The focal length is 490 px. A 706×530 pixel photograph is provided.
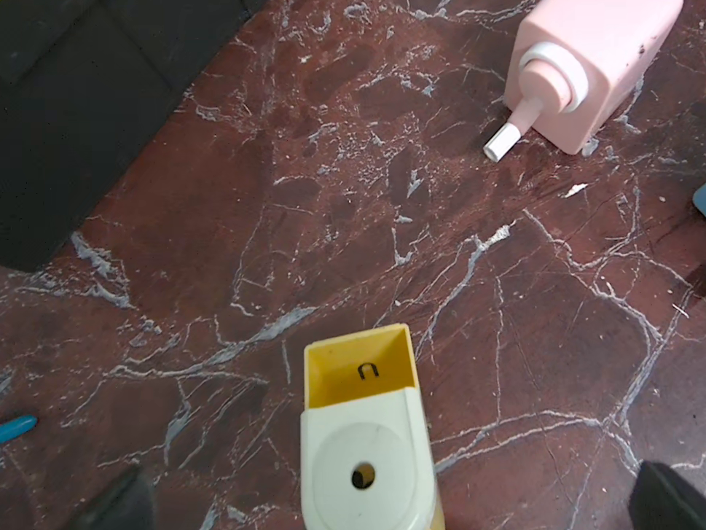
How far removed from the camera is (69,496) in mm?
276

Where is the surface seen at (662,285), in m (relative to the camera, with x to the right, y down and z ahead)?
(0.166, 0.010, 0.251)

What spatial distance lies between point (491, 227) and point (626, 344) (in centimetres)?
8.9

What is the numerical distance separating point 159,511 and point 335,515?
5.26 inches

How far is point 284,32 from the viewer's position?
1.064 feet

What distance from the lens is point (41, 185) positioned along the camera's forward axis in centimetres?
26.6

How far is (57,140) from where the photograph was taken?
0.841 ft

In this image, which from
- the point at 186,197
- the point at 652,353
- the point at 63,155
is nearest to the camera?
the point at 652,353

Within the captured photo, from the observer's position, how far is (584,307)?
0.26 metres

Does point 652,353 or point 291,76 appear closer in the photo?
point 652,353

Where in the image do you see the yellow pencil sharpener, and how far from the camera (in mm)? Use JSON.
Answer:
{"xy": [367, 437], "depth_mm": 184}

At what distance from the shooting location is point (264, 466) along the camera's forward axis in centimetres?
26.3

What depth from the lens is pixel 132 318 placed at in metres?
0.29

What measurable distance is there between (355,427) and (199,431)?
0.12 meters

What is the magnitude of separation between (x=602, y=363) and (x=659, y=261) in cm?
6.2

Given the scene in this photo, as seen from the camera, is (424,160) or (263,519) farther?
(424,160)

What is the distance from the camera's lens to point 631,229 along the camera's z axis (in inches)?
10.21

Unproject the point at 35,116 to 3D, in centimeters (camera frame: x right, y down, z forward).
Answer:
(-14.7, -6.6, 23.7)
